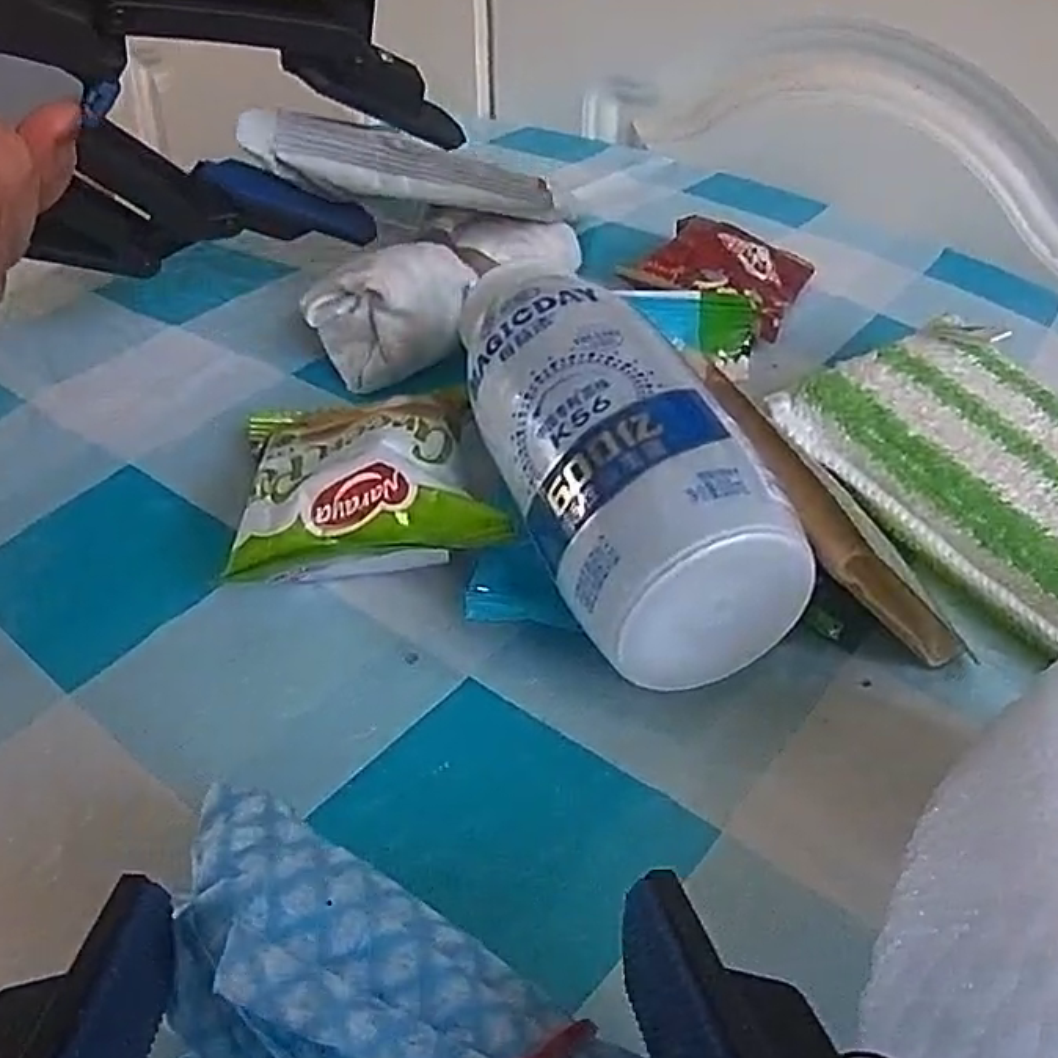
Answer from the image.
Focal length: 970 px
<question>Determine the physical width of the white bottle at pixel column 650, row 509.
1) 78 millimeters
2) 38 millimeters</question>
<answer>2</answer>
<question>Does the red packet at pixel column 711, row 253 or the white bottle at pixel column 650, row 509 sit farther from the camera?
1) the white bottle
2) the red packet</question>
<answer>2</answer>
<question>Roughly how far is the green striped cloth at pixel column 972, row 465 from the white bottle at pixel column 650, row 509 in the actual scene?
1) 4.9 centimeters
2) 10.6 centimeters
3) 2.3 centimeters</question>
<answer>2</answer>
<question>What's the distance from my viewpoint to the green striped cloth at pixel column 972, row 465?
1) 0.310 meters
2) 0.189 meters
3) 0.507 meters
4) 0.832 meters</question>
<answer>2</answer>
